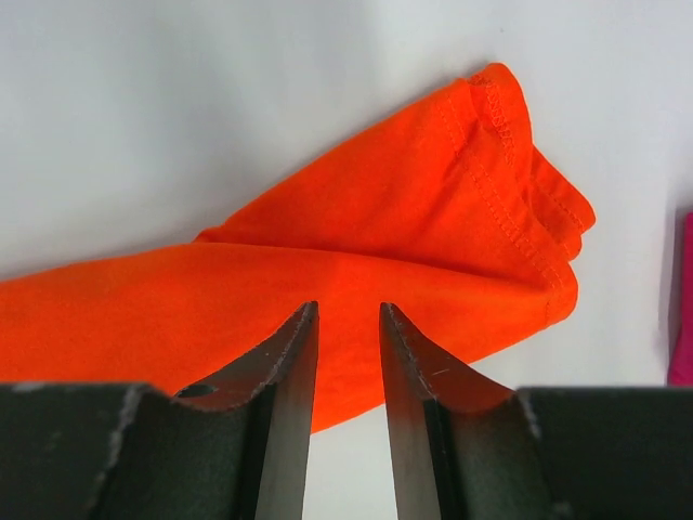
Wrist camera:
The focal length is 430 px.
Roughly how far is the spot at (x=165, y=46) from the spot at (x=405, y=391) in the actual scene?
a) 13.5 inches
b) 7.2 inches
b
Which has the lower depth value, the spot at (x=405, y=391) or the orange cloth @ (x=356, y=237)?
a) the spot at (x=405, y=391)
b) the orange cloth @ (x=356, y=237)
a
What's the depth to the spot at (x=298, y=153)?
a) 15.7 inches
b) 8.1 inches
b
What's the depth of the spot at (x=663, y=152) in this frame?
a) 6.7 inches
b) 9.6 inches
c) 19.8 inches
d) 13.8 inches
b
